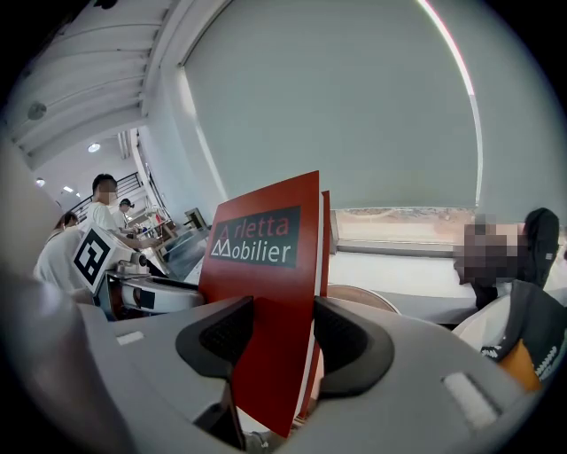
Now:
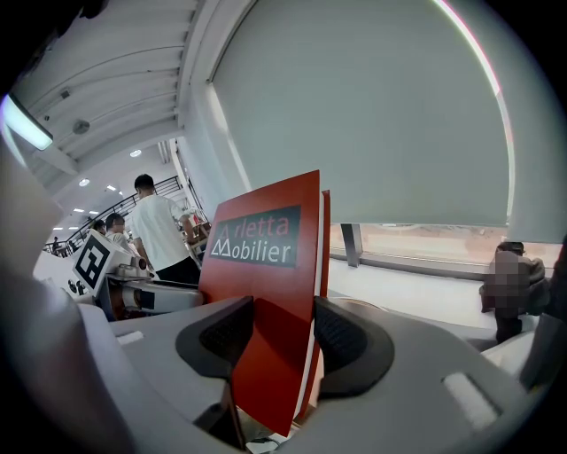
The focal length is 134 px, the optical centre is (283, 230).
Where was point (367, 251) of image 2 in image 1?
[342, 238]
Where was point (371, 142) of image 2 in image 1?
[350, 131]
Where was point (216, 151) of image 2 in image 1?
[182, 140]
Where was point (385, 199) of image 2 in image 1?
[362, 185]
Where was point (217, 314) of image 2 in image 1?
on the gripper
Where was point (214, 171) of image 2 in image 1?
[180, 163]
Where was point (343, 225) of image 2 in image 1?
hidden
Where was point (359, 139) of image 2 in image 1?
[338, 128]
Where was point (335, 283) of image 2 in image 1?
hidden
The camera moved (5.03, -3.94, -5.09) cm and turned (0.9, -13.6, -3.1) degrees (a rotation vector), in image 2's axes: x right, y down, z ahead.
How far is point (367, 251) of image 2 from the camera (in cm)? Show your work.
Same point in image 1: (342, 238)
Lens distortion: too large to triangulate
Estimated depth ~ 89.4 cm
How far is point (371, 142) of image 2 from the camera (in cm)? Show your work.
Same point in image 1: (350, 131)
Lens distortion: too large to triangulate
Estimated depth ~ 45.5 cm
